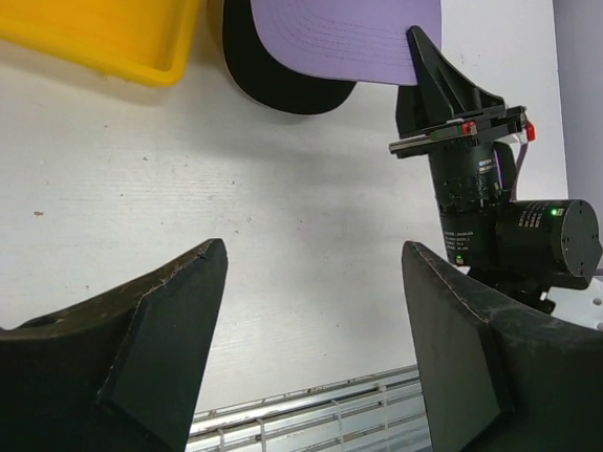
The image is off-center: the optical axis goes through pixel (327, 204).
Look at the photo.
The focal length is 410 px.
Q1. If the camera's axes are x right, y down, z forward, what are the coordinates of the brim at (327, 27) relative to the camera, in inches?
A1. (0.0, -5.1, 11.9)

